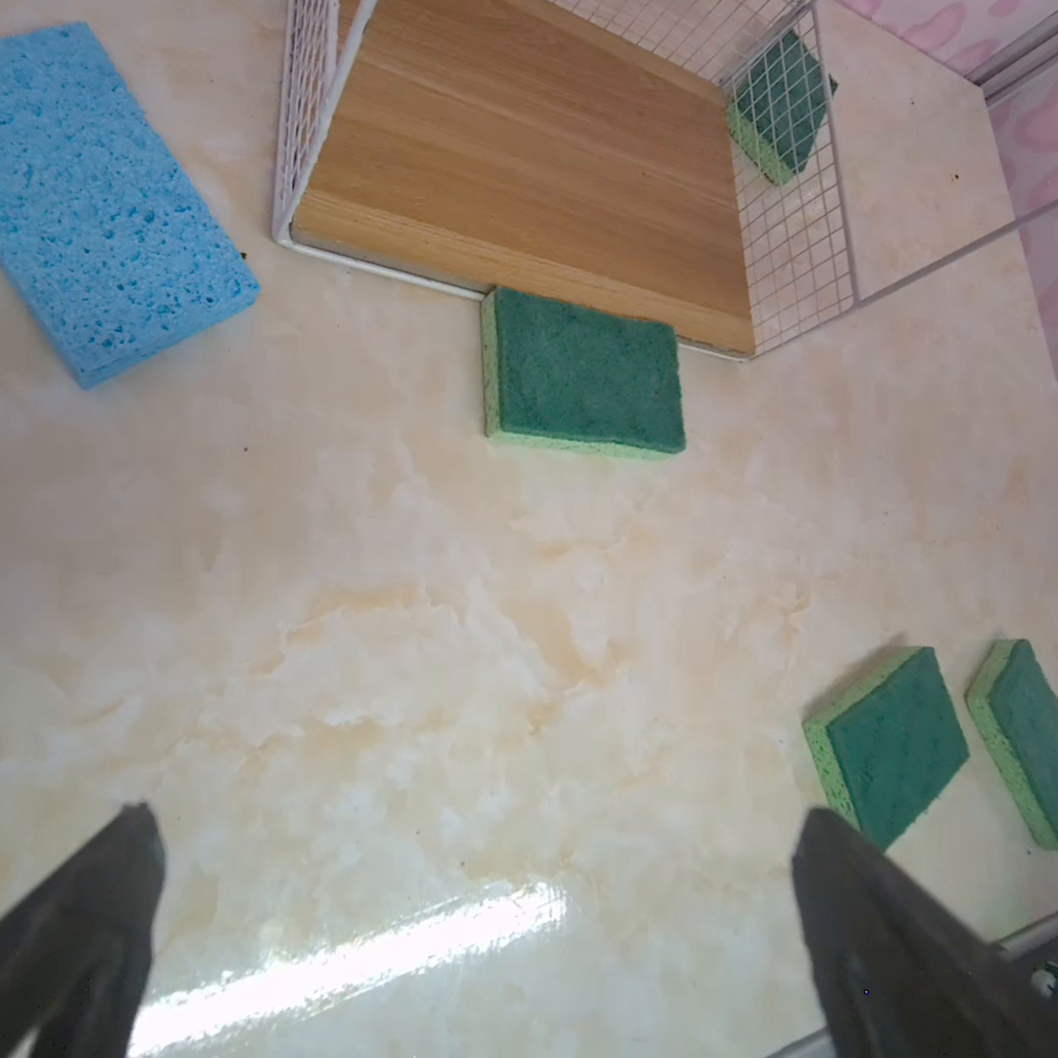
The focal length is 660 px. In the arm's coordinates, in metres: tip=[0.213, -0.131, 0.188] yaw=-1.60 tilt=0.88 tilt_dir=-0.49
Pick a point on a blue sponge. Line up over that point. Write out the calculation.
Blue sponge: at (23, 117)
Spot straight below the gripper: (248, 742)
Error right in the image ≈ -0.103 m
Error up in the image ≈ 0.208 m
Image right, in the arm's axes = (cos(yaw), sin(yaw)) = (cos(-1.60), sin(-1.60)) = (-0.029, -1.000)
Image up, in the arm's axes = (-sin(yaw), cos(yaw)) = (1.000, -0.029)
Move = error right * image right + error up * image up = -0.103 * (-0.029, -1.000) + 0.208 * (1.000, -0.029) = (0.211, 0.097) m
New position = tip + move = (0.213, -0.131) + (0.211, 0.097) = (0.424, -0.034) m
Distance to move = sqrt(0.211^2 + 0.097^2) = 0.232 m
Already lined up (within 0.02 m)? 0.232 >= 0.02, so no
